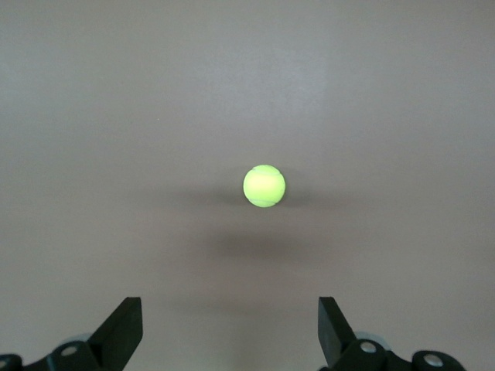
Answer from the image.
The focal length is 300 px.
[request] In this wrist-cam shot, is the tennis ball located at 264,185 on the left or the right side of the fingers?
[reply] Right.
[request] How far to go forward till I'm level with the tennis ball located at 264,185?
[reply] Around 29 centimeters.
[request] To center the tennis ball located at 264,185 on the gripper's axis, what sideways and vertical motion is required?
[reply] Right 3 centimeters; up 4 centimeters.
